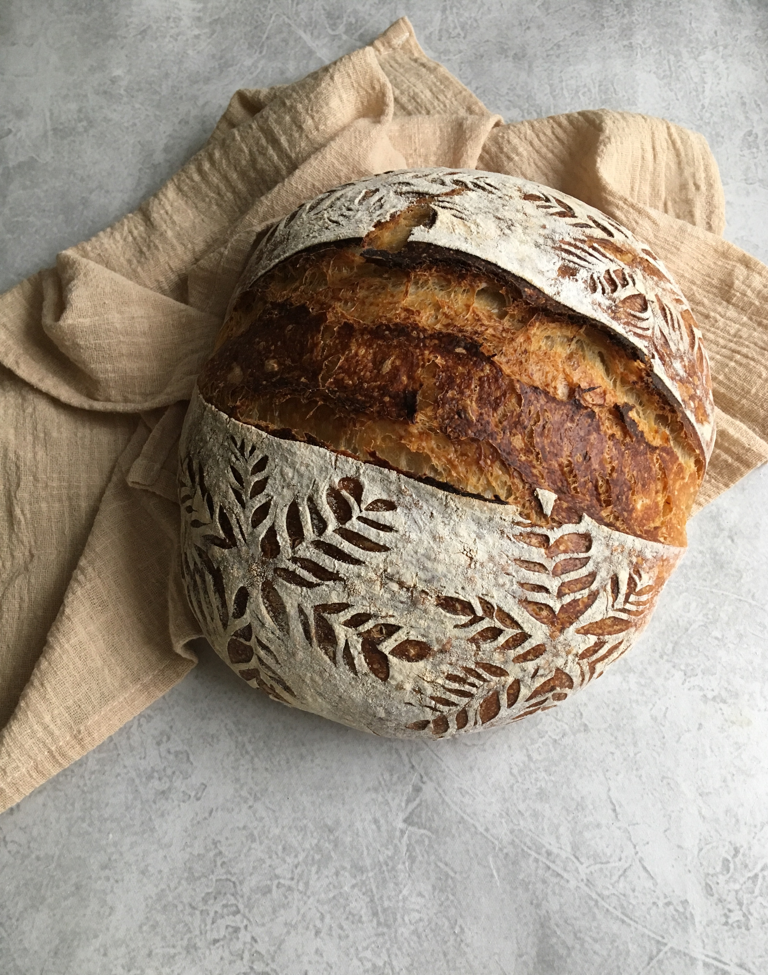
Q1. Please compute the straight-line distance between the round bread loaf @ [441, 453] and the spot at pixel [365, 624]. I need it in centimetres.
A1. It comes to 7.4cm.

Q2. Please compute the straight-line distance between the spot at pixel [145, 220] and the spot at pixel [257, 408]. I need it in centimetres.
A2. It comes to 17.9cm.

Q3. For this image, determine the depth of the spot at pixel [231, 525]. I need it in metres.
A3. Looks like 0.495m.

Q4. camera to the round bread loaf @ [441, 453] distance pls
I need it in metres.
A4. 0.473m, roughly.

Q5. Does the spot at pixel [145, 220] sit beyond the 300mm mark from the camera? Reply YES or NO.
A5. YES

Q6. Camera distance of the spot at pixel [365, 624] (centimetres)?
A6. That's 48.0cm.

